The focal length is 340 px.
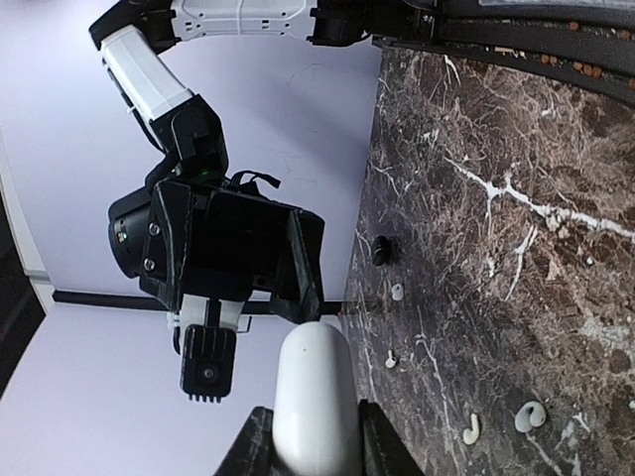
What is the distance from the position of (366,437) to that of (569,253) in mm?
200

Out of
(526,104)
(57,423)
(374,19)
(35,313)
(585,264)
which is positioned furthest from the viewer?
(35,313)

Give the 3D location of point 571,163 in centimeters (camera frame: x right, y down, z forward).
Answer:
(17.8, -5.2, 18.0)

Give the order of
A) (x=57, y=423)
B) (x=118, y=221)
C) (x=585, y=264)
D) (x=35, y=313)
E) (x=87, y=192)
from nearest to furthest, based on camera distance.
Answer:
1. (x=585, y=264)
2. (x=118, y=221)
3. (x=57, y=423)
4. (x=87, y=192)
5. (x=35, y=313)

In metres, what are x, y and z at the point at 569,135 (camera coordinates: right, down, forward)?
(0.179, -0.072, 0.179)

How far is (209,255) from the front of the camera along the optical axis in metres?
0.201

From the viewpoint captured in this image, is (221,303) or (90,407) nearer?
(221,303)

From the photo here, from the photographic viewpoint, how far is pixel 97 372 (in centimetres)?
72.6

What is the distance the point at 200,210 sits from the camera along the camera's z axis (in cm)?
19.6

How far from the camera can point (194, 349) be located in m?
0.209

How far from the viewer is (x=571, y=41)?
158mm

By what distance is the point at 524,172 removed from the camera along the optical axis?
0.232m

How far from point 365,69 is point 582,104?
558mm

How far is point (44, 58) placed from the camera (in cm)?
53.7

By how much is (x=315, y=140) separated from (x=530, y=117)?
555 millimetres

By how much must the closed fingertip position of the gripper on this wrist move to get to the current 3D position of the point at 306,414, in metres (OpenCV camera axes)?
(-0.003, -0.011, -0.016)

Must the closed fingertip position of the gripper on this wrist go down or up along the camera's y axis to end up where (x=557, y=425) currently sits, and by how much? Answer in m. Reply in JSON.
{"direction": "down", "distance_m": 0.078}

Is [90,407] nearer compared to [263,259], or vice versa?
[263,259]

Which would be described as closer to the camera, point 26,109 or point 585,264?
point 585,264

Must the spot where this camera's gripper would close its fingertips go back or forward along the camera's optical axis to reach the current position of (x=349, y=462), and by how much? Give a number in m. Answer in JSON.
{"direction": "back", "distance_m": 0.024}

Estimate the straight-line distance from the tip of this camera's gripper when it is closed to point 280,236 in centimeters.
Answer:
13.0

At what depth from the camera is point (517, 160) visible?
239mm

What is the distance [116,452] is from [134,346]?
1.039ft

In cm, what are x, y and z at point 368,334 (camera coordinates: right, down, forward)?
(11.8, 19.0, 65.6)

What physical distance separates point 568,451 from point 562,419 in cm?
2.4

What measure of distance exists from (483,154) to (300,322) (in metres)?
0.244

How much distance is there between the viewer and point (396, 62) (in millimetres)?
502
